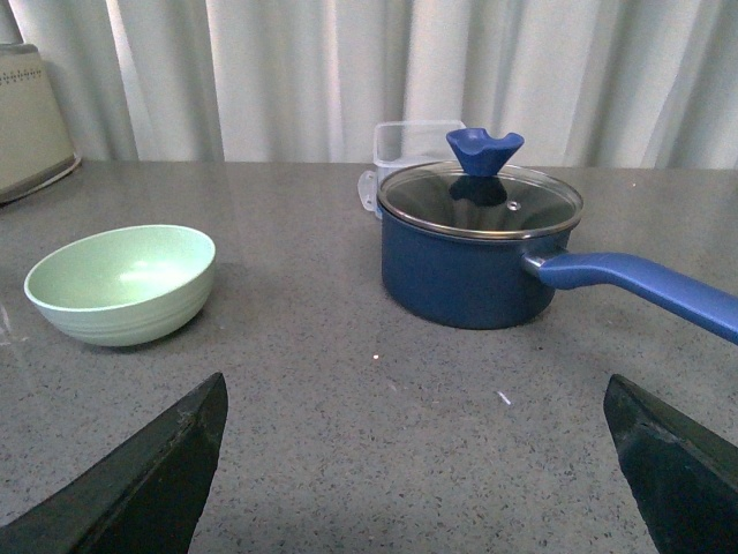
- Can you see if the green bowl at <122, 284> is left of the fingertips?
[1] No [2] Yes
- 2
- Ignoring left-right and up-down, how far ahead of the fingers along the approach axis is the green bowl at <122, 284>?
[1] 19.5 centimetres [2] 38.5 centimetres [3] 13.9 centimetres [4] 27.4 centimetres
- 4
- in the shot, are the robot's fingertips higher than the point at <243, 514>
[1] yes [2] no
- 1
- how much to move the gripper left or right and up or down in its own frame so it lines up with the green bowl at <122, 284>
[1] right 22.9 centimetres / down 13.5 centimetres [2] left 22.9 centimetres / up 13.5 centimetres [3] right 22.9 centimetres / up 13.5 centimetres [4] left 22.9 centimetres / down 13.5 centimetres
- 4
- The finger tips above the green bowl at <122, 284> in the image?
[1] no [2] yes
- 1
